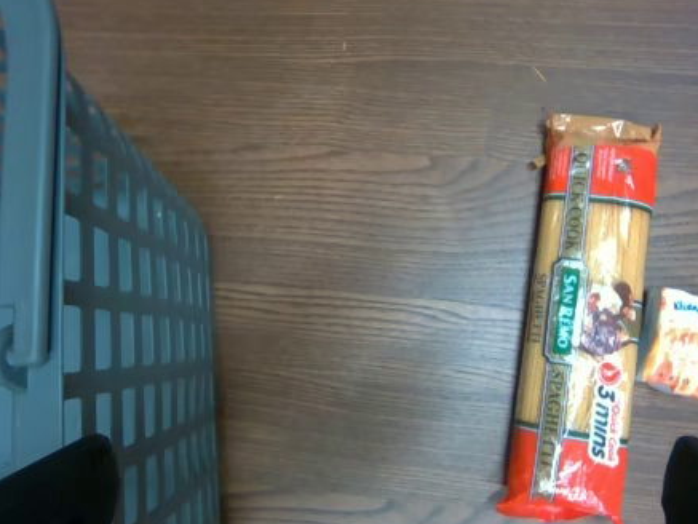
Input: What is the remaining forward travel for the fingers to reach the grey basket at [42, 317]? In centimeters, please. Tell me briefly.
Output: It's 7.2 centimeters.
Input: My fingers vs the grey basket: how far apart, left to right? In centimeters, please. Tell me briefly.
Output: From here, 10.9 centimeters left.
